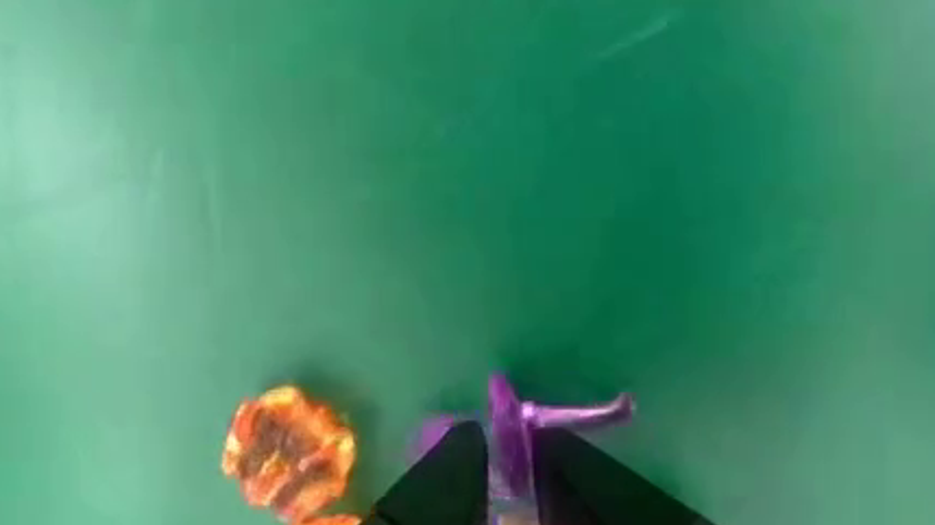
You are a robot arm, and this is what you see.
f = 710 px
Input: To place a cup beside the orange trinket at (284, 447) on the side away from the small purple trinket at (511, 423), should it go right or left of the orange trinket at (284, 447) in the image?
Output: left
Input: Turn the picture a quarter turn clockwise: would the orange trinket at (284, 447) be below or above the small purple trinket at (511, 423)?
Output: above
